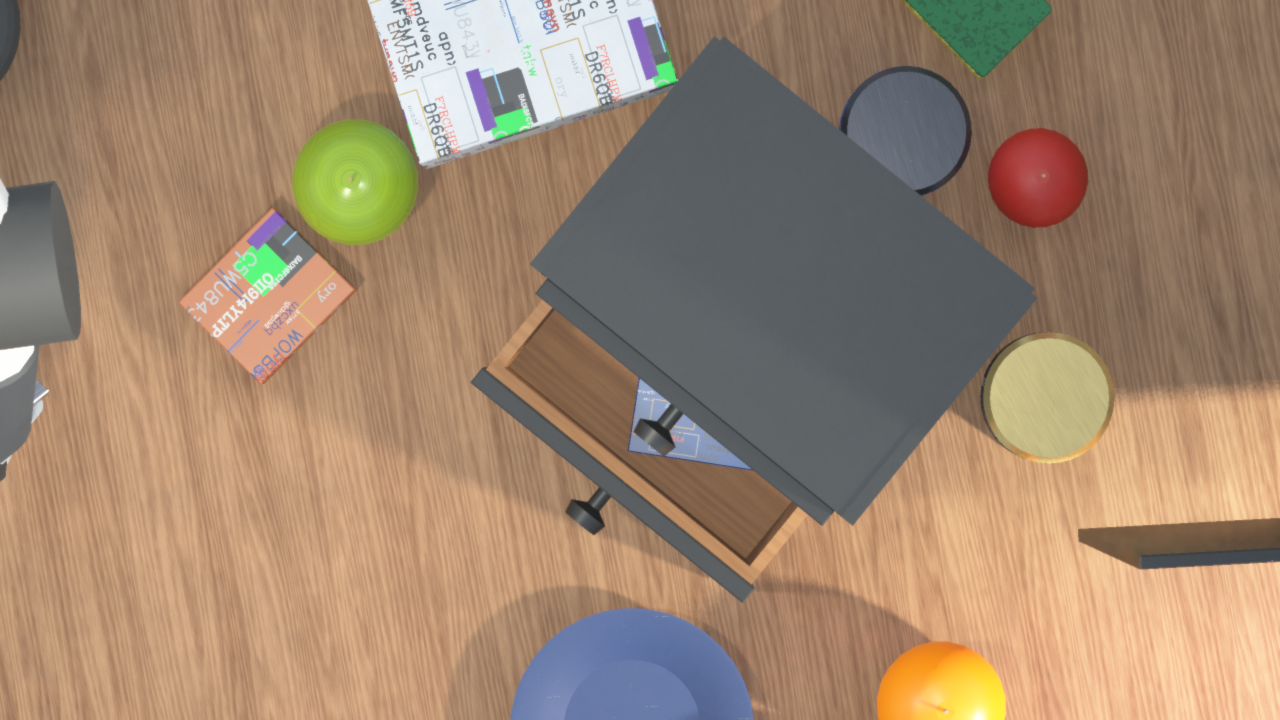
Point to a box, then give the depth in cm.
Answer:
(267, 296), 282.6 cm

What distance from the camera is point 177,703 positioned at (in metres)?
2.85

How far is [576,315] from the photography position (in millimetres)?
2576

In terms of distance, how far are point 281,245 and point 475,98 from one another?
170 mm

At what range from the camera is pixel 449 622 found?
2855 mm

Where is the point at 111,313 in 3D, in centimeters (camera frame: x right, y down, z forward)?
(-34.6, -3.0, 285.4)

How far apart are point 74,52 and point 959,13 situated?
579 millimetres

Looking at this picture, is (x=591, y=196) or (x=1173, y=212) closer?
(x=591, y=196)

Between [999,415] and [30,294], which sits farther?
[999,415]

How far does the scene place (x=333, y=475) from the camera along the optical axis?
285.4 cm

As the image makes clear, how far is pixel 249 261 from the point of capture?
282.6cm

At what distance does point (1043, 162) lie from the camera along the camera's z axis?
2.79m

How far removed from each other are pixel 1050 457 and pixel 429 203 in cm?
43.7

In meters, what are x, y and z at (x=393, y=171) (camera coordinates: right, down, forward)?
(-0.158, -0.121, 2.786)

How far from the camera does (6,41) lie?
9.248 feet

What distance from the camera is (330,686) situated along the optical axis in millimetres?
2855

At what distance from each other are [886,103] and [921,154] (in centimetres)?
4.0
